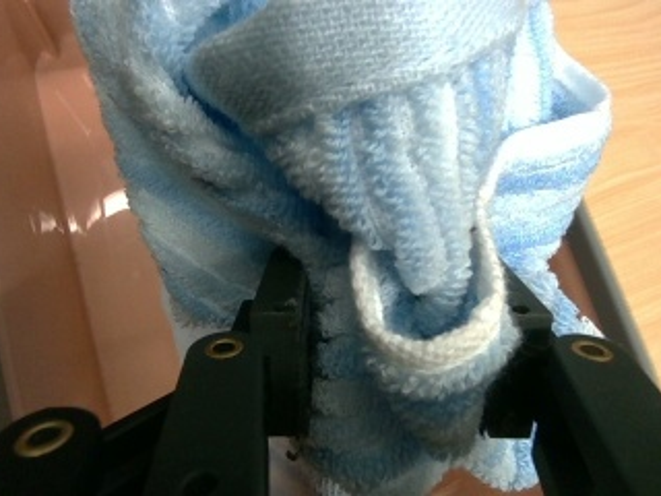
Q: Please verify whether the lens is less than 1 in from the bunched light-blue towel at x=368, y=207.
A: no
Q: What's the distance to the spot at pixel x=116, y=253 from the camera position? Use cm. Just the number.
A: 20.1
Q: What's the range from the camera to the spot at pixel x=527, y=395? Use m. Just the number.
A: 0.076
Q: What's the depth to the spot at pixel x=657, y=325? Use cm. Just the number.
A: 27.2
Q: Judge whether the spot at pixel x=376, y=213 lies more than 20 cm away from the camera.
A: no
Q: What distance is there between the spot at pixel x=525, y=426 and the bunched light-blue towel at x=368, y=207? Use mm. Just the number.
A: 47
